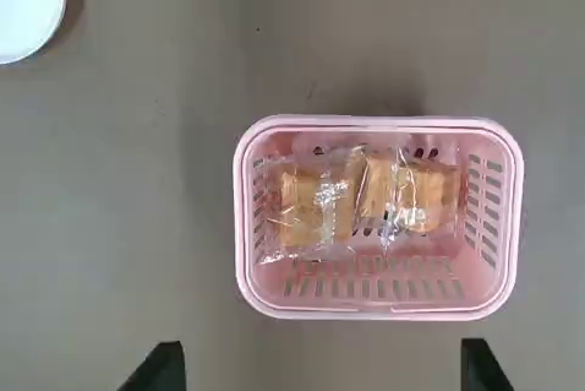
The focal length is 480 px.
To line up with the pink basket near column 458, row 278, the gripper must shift right.
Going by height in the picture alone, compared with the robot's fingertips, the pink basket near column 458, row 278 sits higher.
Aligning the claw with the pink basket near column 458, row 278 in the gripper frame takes 115 mm right and 87 mm down.
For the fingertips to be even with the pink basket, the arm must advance 320 mm.
